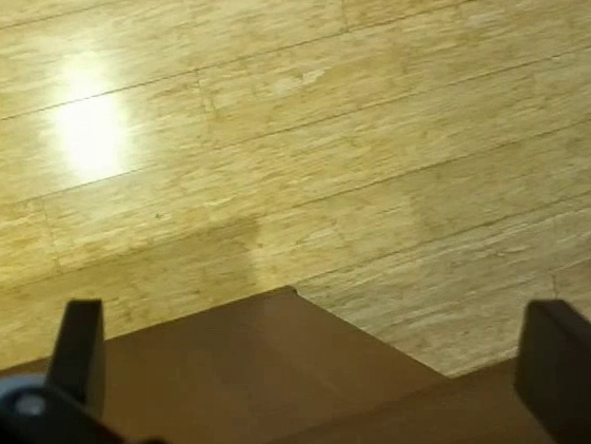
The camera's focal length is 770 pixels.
the surface at 142,230 distance from the surface at 418,312: 2 feet
distance the surface at 249,249 to the surface at 542,409: 4 feet
depth separation the surface at 542,409 to the surface at 276,21: 4 feet
